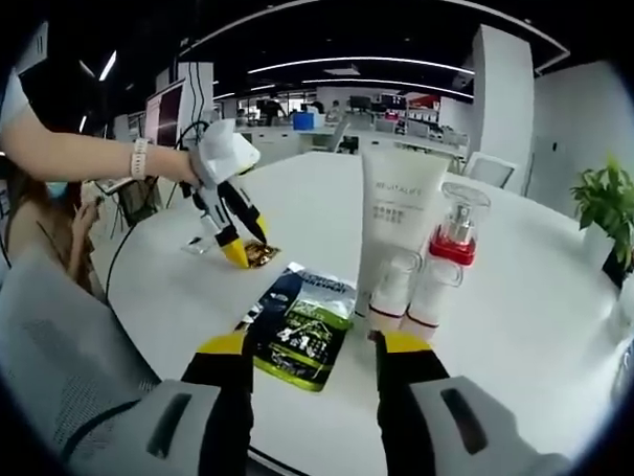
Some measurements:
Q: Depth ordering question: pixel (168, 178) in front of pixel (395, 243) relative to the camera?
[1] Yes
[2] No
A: [2] No
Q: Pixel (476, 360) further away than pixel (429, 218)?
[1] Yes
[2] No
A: [1] Yes
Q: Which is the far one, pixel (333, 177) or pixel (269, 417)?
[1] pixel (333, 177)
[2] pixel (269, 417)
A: [1] pixel (333, 177)
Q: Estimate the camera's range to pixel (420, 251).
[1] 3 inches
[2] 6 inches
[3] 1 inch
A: [2] 6 inches
